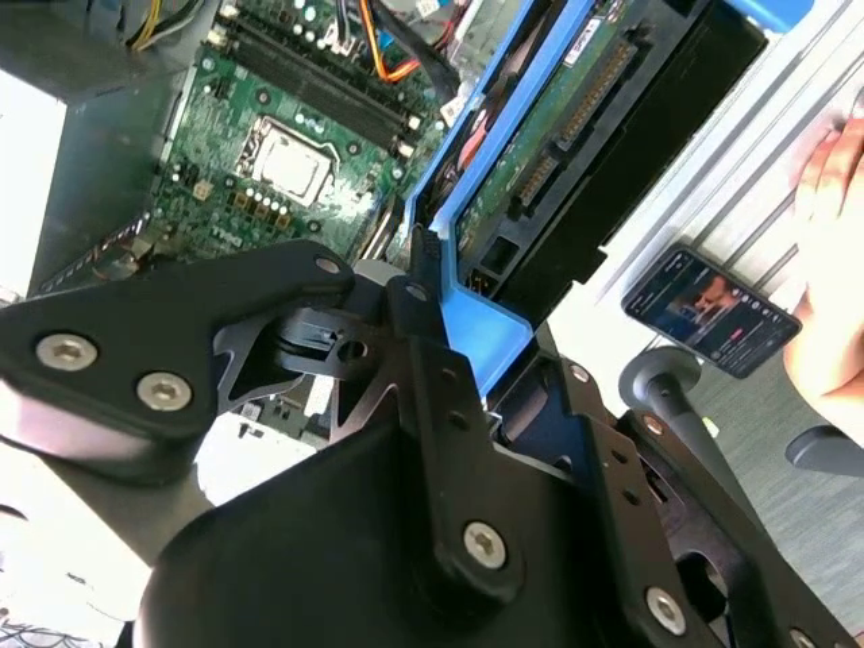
The real width of the phone is roughly 7.8 centimeters.
Relative to the camera, the phone sits at a depth of 47.9 centimeters.
